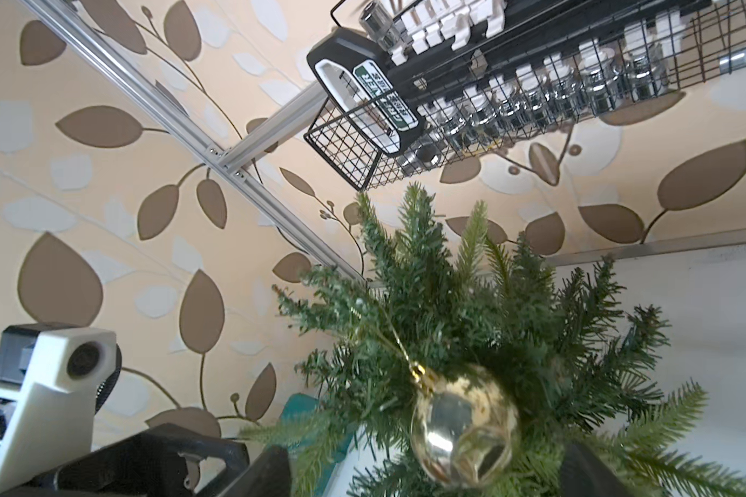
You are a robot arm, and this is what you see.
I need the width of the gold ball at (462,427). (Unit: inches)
2.0 in
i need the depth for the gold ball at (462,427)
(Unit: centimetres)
16.9 cm
